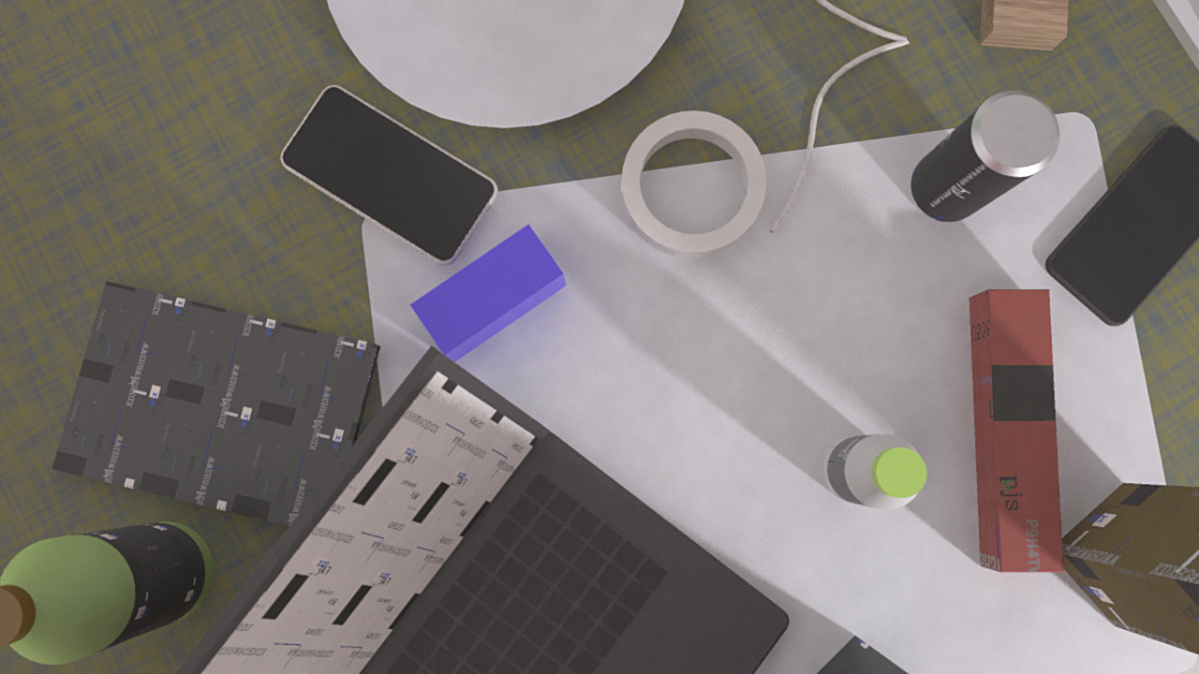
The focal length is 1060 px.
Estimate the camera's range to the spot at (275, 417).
I'd say 0.735 m.
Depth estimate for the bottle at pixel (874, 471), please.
Depth: 0.633 m.
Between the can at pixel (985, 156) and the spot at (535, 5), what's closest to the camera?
Should be the can at pixel (985, 156).
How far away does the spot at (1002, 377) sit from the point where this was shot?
Close to 0.709 m.
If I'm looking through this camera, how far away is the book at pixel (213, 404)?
Roughly 0.736 m from the viewpoint.
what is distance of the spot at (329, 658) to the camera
Roughly 0.656 m.
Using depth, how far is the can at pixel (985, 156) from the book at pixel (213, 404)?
0.533 m or so.
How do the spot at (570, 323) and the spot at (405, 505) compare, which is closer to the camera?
The nearer one is the spot at (405, 505).
